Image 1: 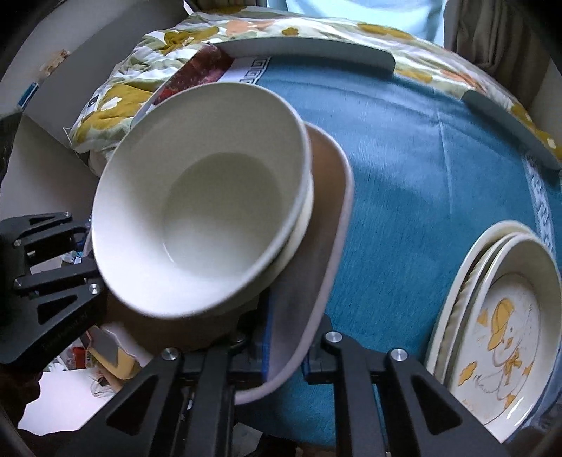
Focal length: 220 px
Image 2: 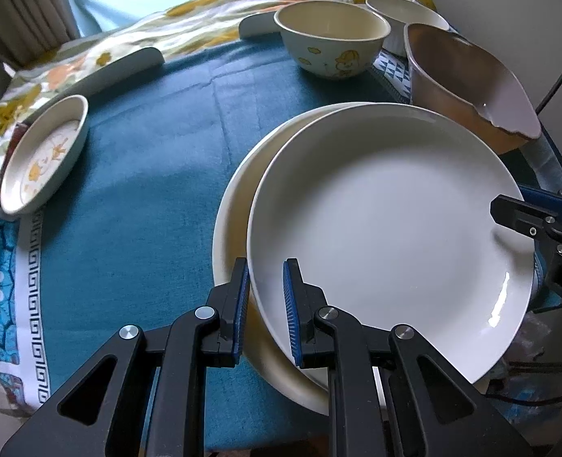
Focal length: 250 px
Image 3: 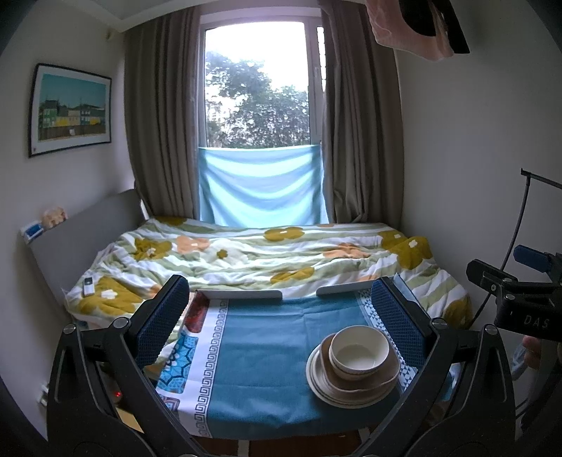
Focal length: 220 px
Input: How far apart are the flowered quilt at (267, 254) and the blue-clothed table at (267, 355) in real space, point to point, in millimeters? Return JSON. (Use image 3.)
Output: {"estimate_mm": 821}
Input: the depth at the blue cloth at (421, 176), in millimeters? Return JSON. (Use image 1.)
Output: {"estimate_mm": 149}
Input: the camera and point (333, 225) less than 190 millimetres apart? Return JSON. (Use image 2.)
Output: {"estimate": true}
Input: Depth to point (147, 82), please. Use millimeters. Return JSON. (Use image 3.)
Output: {"estimate_mm": 1202}
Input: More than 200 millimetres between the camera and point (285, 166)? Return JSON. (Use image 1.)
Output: {"estimate": false}
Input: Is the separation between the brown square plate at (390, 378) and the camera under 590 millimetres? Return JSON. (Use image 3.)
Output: {"estimate": true}
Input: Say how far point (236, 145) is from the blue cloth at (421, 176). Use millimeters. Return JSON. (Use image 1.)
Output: {"estimate_mm": 150}
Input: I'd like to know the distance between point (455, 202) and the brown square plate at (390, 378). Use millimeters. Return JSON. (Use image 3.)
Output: {"estimate_mm": 1109}
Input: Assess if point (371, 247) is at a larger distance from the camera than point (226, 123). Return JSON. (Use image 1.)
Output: {"estimate": true}
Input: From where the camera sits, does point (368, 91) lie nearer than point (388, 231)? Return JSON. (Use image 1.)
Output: {"estimate": false}
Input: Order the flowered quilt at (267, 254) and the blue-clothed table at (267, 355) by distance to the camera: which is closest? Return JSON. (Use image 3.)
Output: {"estimate": "blue-clothed table"}
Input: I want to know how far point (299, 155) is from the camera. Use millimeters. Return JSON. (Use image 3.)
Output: {"estimate_mm": 1685}
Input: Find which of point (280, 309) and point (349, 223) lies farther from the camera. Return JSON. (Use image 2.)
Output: {"estimate": "point (349, 223)"}
